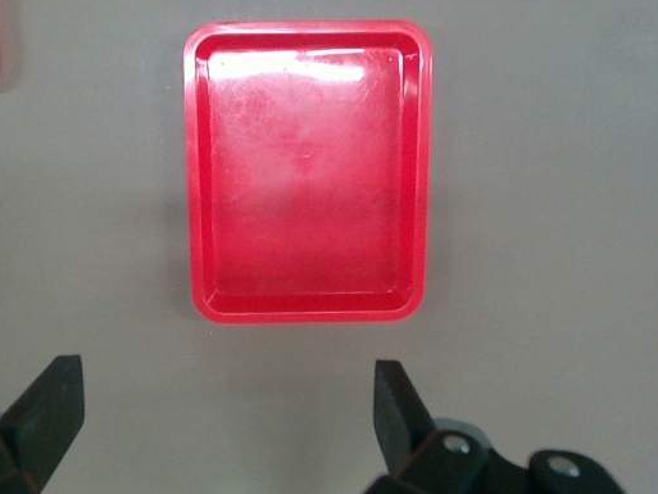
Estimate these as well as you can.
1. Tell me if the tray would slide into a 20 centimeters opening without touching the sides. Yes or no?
No.
